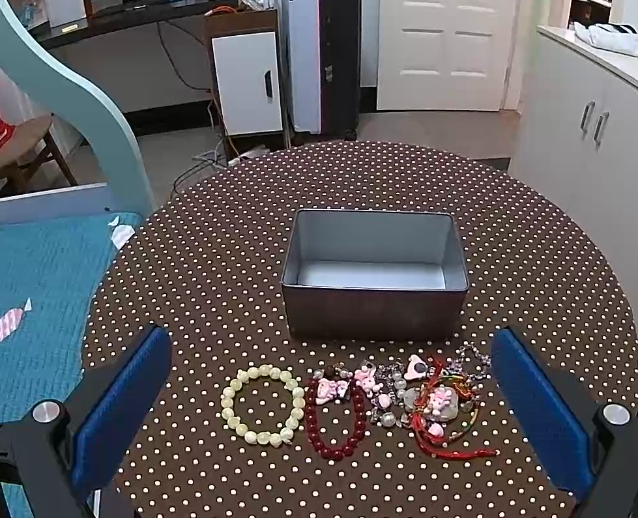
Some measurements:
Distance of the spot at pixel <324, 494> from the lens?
approximately 0.249 metres

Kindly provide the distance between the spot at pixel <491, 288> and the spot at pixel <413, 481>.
approximately 0.209 metres

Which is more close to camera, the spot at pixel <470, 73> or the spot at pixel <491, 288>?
the spot at pixel <491, 288>

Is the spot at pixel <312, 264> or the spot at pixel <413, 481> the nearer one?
the spot at pixel <413, 481>

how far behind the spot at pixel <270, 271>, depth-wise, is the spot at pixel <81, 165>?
approximately 1.611 metres

